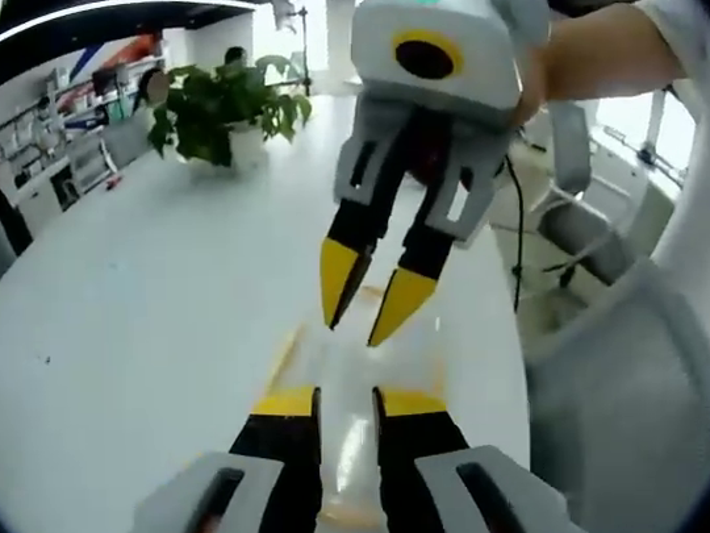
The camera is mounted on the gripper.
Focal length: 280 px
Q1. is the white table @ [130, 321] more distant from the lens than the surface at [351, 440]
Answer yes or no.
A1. yes

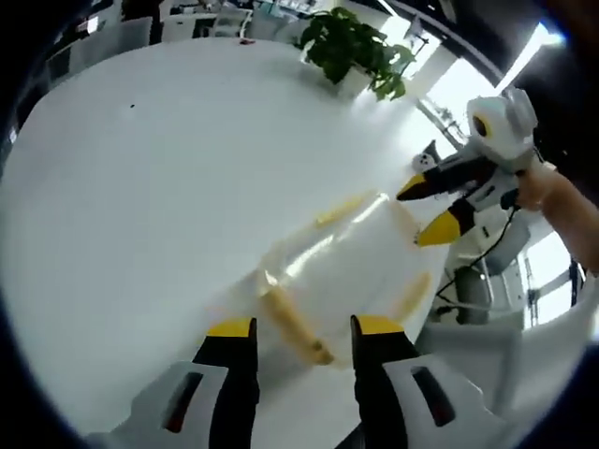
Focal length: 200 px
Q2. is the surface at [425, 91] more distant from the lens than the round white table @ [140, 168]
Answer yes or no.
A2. yes

